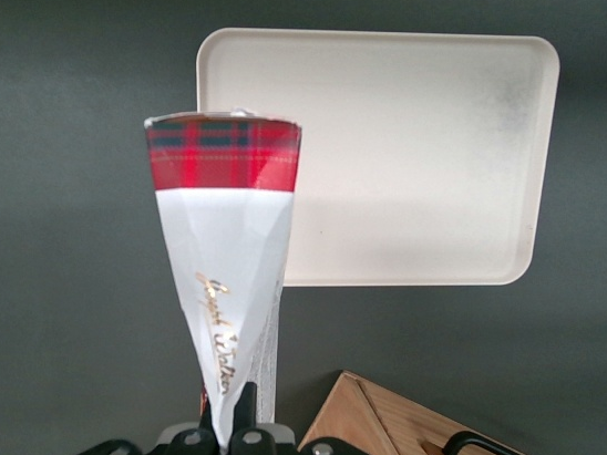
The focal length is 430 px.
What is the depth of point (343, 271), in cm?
48.7
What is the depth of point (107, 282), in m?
0.482
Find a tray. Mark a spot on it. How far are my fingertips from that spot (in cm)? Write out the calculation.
Where the fingertips would meet: at (229, 401), depth ~ 16.3 cm
Tray: at (391, 158), depth ~ 46.2 cm
Forward = object depth - fingertip depth = 46.2 - 16.3 = 29.9 cm
Right of the fingertips ~ 15.2 cm
Down from the fingertips ~ -16.5 cm
Total distance = sqrt(forward**2 + right**2 + down**2) = sqrt(29.9**2 + 15.2**2 + (-16.5)**2) = 37.4 cm
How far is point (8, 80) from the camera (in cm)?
43.1
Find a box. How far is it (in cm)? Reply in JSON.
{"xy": [225, 247], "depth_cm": 12.2}
